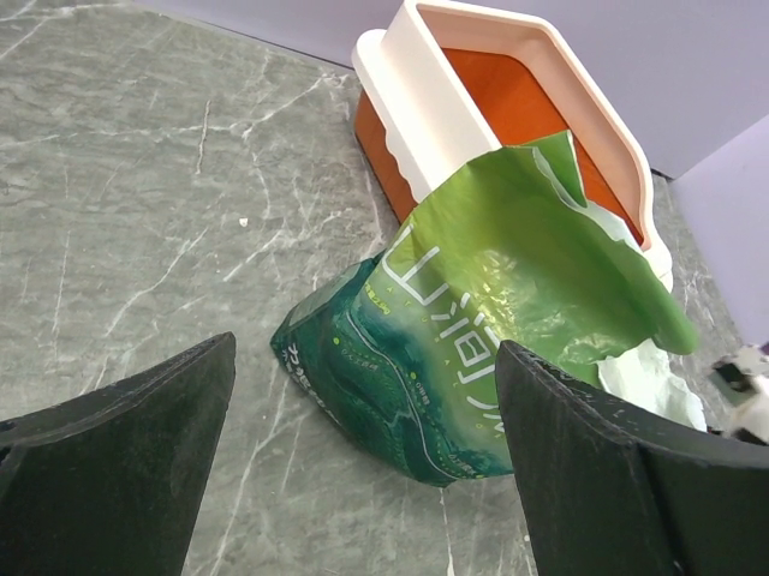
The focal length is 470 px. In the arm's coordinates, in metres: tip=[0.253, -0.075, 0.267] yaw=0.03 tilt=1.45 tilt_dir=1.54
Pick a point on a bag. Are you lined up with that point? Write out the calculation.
Bag: at (363, 360)
Going straight down, the gripper lands at: (227, 479)
Error right in the image ≈ 0.057 m
Error up in the image ≈ 0.060 m
Image right, in the arm's axes = (cos(yaw), sin(yaw)) = (cos(0.03), sin(0.03)) = (1.000, 0.030)
Image up, in the arm's axes = (-sin(yaw), cos(yaw)) = (-0.030, 1.000)
Move = error right · image right + error up · image up = 0.057 · (1.000, 0.030) + 0.060 · (-0.030, 1.000) = (0.055, 0.062) m
Goal = tip + move = (0.253, -0.075) + (0.055, 0.062) = (0.308, -0.013) m
Distance to move = √(0.055² + 0.062²) = 0.083 m
Lined up (within 0.02 m)? 0.083 ≥ 0.02, so no
